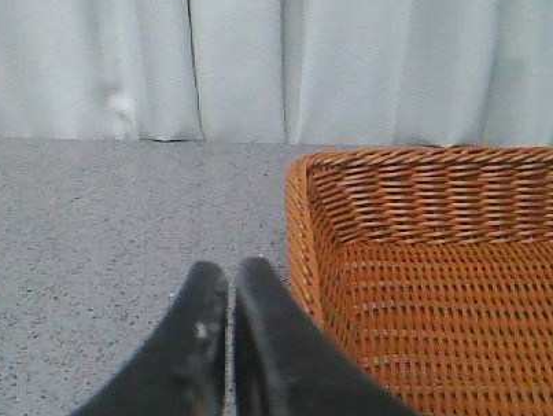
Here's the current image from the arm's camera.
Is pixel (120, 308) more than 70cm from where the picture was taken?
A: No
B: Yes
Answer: A
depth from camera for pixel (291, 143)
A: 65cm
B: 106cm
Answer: A
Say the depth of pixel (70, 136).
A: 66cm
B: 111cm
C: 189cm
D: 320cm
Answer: A
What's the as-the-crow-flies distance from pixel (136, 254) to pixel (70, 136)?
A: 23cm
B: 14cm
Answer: A
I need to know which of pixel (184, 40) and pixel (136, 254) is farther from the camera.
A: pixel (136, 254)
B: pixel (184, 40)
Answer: B
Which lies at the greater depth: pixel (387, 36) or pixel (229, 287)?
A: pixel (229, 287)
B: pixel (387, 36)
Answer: B
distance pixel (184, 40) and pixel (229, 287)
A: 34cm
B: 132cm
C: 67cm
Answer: A
